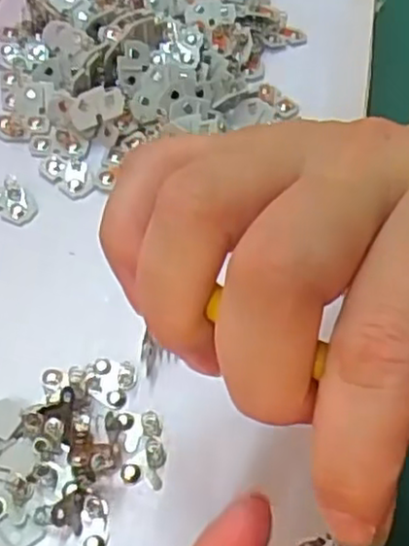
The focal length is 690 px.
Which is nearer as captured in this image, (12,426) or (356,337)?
(356,337)

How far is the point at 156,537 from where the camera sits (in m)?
0.227

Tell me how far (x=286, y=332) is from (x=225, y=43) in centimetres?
25.8

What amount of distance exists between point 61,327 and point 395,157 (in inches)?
6.25

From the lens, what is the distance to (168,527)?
229mm

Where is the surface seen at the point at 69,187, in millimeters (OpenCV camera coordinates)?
(-59, -38, 304)

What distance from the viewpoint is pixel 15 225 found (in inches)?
11.51

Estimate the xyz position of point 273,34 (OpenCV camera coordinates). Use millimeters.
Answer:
(37, -129, 366)

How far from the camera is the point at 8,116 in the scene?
32.4cm

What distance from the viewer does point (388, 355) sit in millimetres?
127

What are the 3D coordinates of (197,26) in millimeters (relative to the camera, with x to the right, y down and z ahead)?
(-3, -126, 346)

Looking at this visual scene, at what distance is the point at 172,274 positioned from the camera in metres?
0.142

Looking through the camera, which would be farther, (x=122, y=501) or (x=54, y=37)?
(x=54, y=37)

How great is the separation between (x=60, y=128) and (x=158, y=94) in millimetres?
49

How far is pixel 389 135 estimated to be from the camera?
0.500 ft

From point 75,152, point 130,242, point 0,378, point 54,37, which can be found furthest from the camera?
point 54,37

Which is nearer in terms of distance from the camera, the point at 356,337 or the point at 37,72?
the point at 356,337

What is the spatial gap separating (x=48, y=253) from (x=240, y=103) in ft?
0.386

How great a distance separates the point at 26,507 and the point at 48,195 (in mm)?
132

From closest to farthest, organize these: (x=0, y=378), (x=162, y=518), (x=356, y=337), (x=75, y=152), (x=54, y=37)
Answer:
(x=356, y=337)
(x=162, y=518)
(x=0, y=378)
(x=75, y=152)
(x=54, y=37)

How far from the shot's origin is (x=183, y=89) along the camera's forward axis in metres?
0.322

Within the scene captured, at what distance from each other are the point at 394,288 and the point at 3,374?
0.550 ft

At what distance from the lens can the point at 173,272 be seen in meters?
0.142
